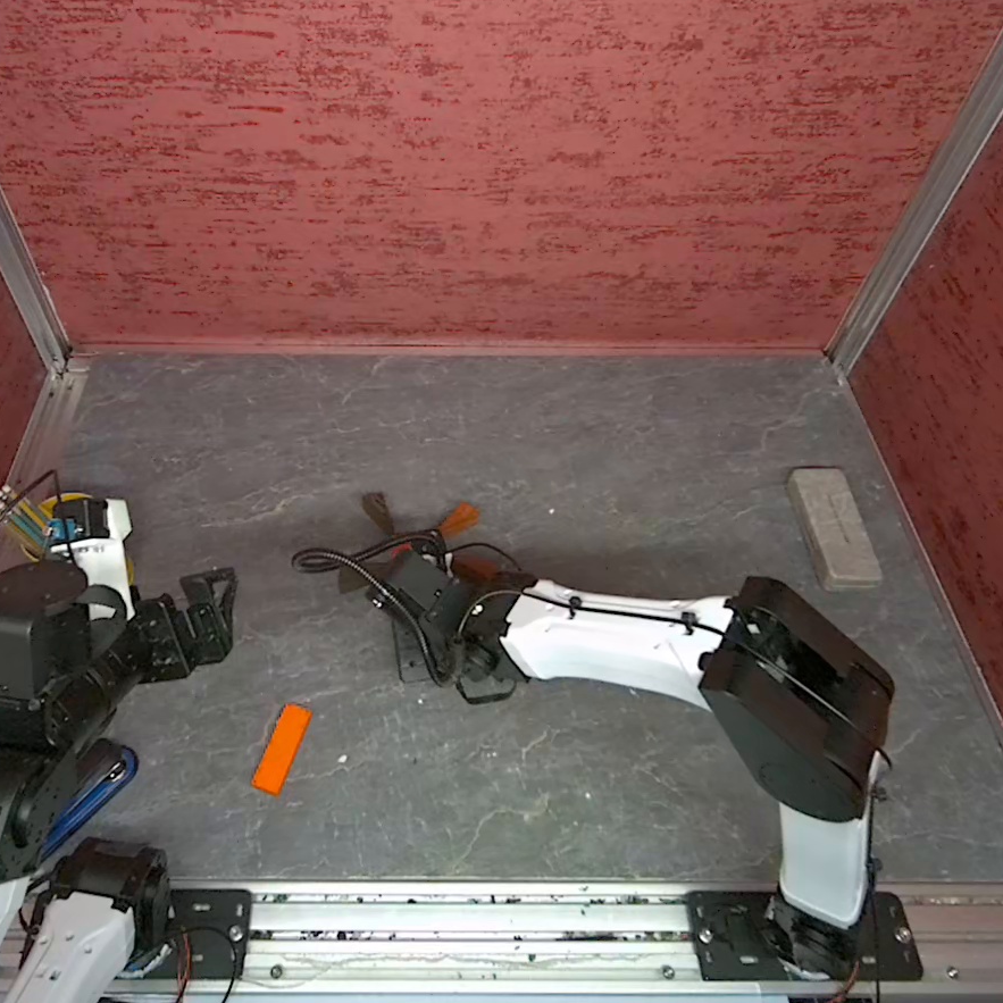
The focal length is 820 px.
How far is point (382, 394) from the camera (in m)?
1.183
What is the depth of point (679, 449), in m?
1.129
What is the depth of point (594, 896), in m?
0.789
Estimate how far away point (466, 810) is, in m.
0.828
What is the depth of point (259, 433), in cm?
114.2
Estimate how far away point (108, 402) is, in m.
1.178
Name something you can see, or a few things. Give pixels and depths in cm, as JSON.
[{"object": "orange flat block", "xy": [290, 729], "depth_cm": 87.2}, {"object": "aluminium base rail", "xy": [293, 930], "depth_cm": 76.8}, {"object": "grey rectangular eraser block", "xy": [822, 495], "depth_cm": 103.7}, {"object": "blue stapler", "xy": [73, 822], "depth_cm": 80.7}]
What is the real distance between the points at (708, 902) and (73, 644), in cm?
63.6
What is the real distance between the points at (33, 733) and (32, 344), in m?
0.861
